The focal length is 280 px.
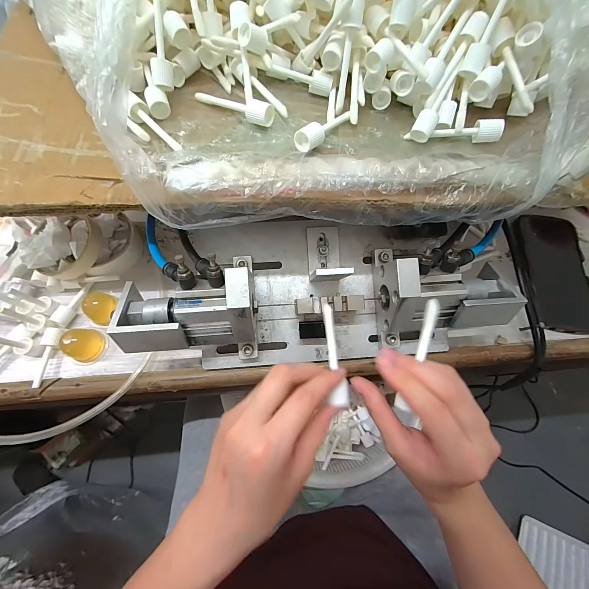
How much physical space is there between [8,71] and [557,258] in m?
0.70

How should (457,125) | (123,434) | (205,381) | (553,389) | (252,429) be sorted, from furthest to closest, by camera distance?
(553,389) > (123,434) > (205,381) > (457,125) > (252,429)

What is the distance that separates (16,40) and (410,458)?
1.823 ft

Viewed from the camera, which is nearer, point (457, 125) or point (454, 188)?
point (454, 188)

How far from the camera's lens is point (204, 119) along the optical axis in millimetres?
267

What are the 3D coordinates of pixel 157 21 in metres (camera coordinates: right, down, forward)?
(-0.119, -0.237, 0.247)

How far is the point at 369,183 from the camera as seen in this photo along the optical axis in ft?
0.76

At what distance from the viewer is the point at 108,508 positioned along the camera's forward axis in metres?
0.69

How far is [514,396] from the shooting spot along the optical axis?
3.434ft

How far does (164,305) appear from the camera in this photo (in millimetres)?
271

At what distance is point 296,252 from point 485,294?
20.0 cm

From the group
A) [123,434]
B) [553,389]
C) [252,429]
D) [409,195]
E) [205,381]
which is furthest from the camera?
[553,389]

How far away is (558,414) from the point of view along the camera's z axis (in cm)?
107.4

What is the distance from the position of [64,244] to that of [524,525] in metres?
1.40

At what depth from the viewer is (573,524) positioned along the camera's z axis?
0.94 m

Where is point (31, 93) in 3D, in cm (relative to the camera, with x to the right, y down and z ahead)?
(-25.5, -19.5, 27.6)

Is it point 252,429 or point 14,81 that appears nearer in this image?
point 252,429

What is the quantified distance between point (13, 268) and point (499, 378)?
0.64 meters

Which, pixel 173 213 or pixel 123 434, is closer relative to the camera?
pixel 173 213

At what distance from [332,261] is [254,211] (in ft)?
0.38

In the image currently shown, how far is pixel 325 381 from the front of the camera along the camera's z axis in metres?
0.21

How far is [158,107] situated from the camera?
259mm

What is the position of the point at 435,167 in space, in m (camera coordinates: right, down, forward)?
(0.117, -0.106, 0.237)
